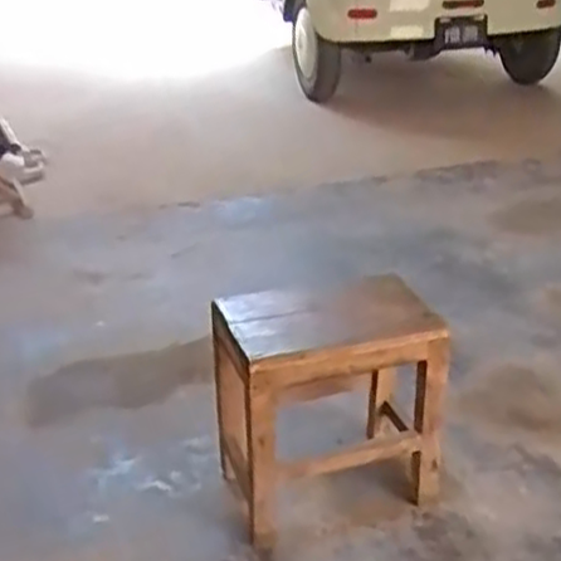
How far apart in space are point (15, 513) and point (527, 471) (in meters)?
0.754

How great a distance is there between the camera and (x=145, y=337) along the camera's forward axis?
1.599 m

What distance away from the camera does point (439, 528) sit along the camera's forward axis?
1.125 meters

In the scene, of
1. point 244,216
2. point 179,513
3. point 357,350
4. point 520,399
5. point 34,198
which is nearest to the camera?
point 357,350

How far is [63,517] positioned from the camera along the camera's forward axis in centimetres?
120.7

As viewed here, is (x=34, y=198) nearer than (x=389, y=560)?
No

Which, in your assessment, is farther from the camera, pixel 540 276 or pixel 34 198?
pixel 34 198

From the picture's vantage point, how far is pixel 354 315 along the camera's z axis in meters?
1.124

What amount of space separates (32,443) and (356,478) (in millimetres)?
528

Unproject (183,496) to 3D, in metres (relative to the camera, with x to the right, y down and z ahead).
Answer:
(-0.142, 0.315, 1.226)

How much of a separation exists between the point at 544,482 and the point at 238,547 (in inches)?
18.24

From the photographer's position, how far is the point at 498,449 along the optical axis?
50.78 inches

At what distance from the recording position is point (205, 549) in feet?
3.692

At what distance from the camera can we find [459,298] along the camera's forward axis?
1.872m

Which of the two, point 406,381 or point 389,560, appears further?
point 406,381

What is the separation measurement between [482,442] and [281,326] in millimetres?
433

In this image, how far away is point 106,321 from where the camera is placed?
1.631 m

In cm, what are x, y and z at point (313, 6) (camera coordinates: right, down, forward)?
(11.1, -88.0, 278.8)

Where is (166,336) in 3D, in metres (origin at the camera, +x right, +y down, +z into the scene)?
(-0.212, 0.106, 1.596)

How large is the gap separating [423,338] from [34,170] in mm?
1746

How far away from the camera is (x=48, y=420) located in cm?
143.3

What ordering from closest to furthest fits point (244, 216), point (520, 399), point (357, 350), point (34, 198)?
point (357, 350) → point (520, 399) → point (244, 216) → point (34, 198)

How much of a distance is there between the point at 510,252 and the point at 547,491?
32.64 inches
